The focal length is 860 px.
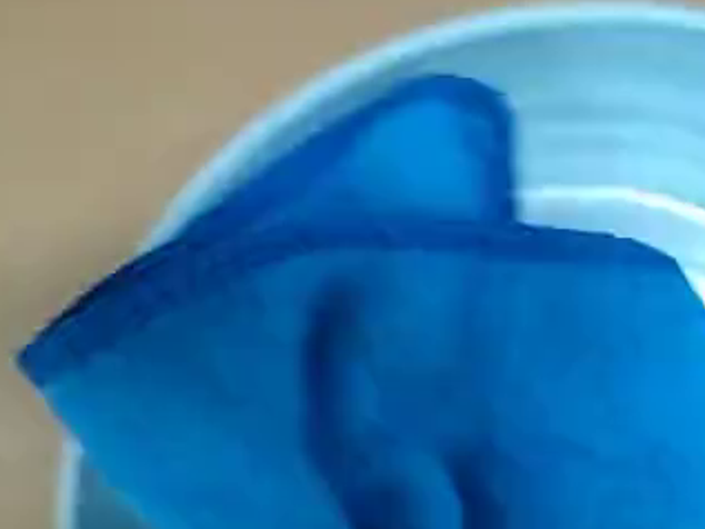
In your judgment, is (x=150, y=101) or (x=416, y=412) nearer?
(x=416, y=412)

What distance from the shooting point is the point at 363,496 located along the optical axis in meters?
0.129

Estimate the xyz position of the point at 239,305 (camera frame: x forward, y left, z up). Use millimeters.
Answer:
(138, 17, -7)

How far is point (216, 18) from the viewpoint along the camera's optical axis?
7.33 inches

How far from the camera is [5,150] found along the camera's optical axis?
194mm

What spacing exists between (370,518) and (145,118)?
10.1cm

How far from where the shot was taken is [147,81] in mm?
189

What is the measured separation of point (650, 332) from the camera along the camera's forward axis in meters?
0.139

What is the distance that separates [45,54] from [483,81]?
3.63 inches

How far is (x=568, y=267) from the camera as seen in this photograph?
0.464 feet

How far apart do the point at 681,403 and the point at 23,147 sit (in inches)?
5.59

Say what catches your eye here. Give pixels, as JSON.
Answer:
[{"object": "blue cloth", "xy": [425, 452]}]

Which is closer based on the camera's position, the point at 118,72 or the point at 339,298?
the point at 339,298

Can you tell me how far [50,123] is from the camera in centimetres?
19.2

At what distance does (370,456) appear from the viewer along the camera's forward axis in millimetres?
133

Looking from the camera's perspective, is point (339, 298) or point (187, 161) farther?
point (187, 161)

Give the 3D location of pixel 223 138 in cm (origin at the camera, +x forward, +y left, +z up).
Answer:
(18.6, 2.6, 2.5)

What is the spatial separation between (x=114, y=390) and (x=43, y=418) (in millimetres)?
65
